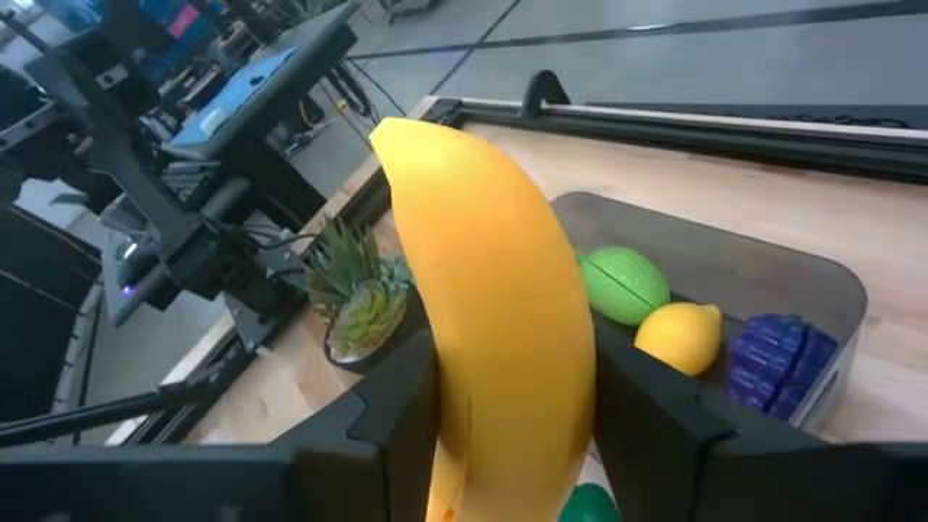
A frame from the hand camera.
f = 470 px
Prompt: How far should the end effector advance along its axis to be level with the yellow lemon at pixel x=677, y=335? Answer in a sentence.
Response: The axial distance from the jaws to the yellow lemon at pixel x=677, y=335 is 14.8 cm.

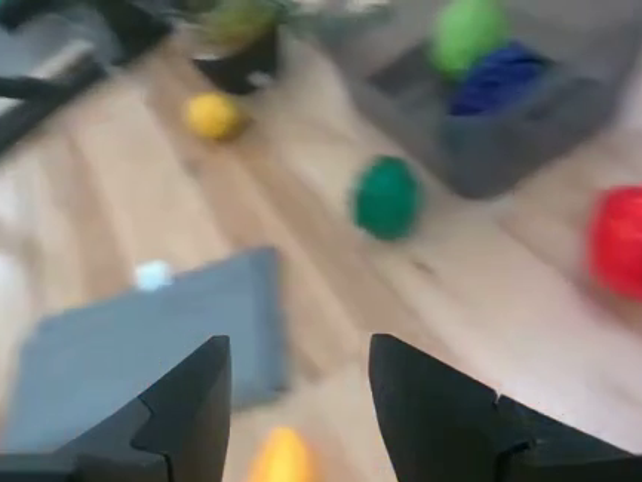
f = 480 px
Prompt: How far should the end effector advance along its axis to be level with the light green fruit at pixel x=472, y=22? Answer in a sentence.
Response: The axial distance from the jaws to the light green fruit at pixel x=472, y=22 is 28.3 cm.

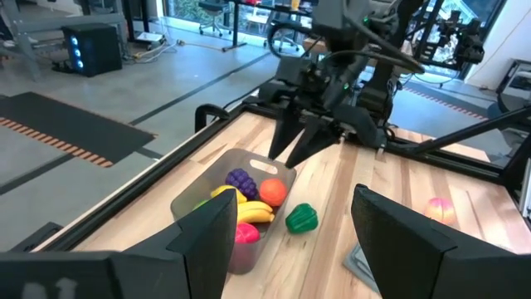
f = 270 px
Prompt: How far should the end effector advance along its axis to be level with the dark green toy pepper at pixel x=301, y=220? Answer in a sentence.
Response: The axial distance from the jaws to the dark green toy pepper at pixel x=301, y=220 is 28.4 cm.

